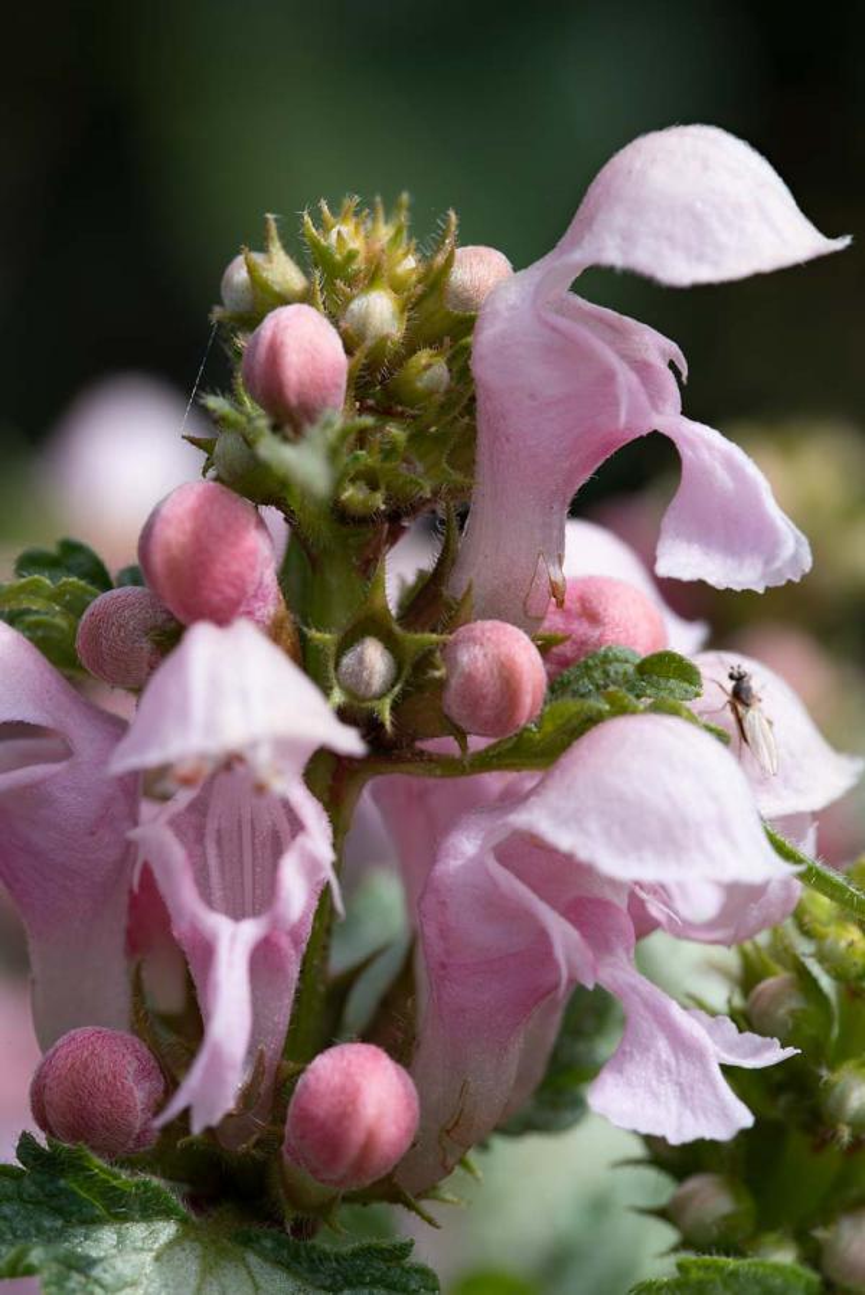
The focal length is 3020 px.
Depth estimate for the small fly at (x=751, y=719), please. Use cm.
I'd say 12.9 centimeters.
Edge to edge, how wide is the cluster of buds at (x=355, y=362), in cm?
Close to 1.3 centimeters.
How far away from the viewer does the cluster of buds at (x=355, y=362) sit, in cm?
It's roughly 11.9 centimeters from the lens.
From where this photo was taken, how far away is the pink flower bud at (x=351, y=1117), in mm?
Approximately 113 millimeters.
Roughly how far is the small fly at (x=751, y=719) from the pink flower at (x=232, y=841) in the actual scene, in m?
I'd say 0.024 meters.
